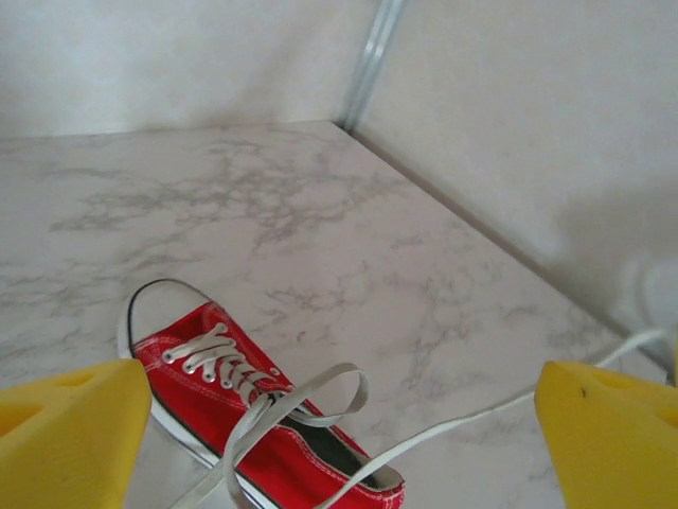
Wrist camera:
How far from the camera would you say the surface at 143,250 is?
414 millimeters
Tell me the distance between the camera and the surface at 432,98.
750 millimeters
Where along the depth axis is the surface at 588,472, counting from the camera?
77 millimeters
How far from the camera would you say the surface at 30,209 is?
404 millimeters
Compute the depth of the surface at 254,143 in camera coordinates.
665 millimeters
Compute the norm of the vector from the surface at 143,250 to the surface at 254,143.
311 millimeters
